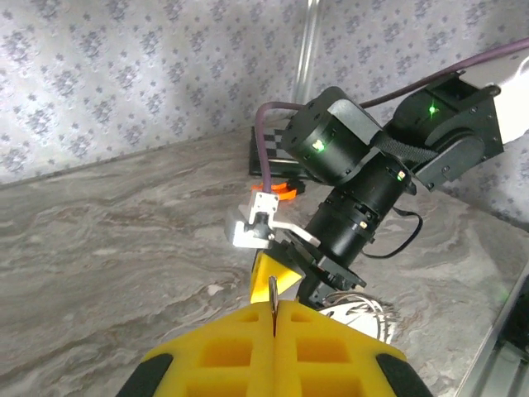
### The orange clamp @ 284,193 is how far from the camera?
25.4in.

